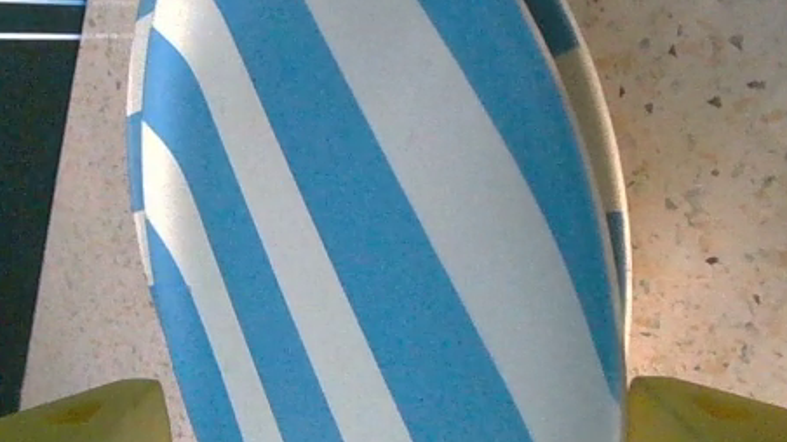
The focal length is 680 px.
In the direction the gripper is pointing, how far off is the striped plate near (382, 188) in cm?
=> 6.8 cm
Which direction and how far sideways to align the fingertips with the striped plate near (382, 188) in cm?
=> left by 0.2 cm
